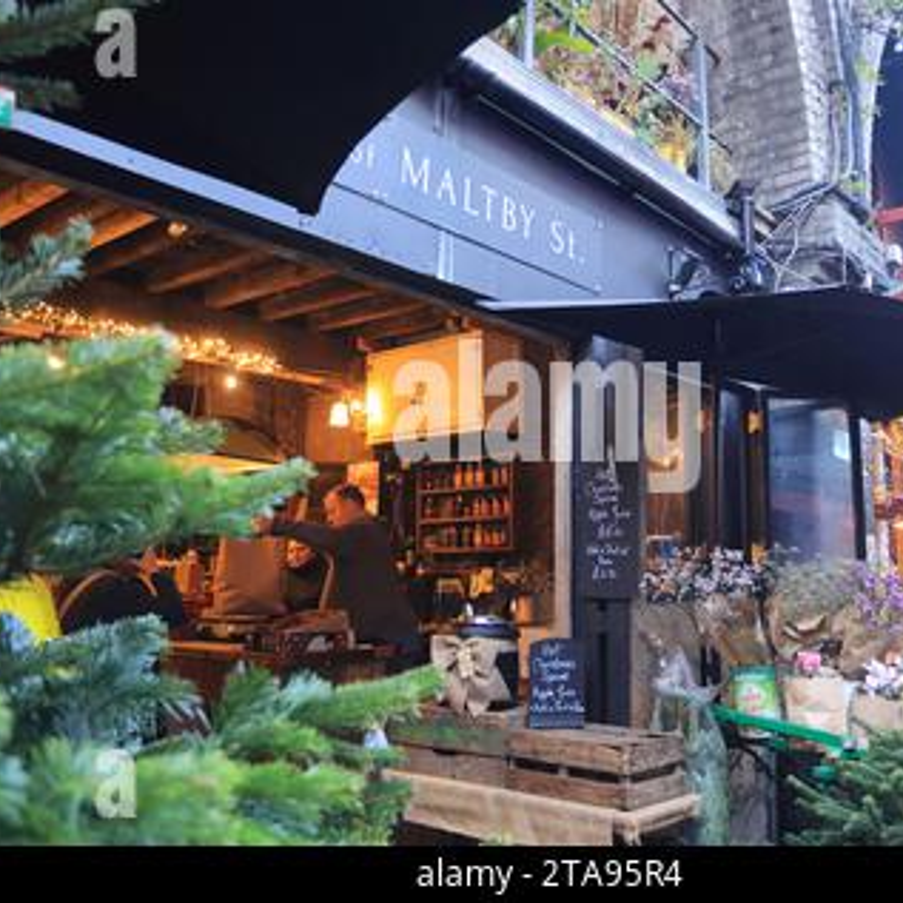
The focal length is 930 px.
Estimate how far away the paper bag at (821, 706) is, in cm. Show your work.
Edges: (784, 697), (851, 697)
Real size ~ 26.1 cm
Size in pixels = 851 - 784 = 67 px
Depth = focal length * real size / size in pixels = 930 * 26.1 / 67 = 362.3 cm
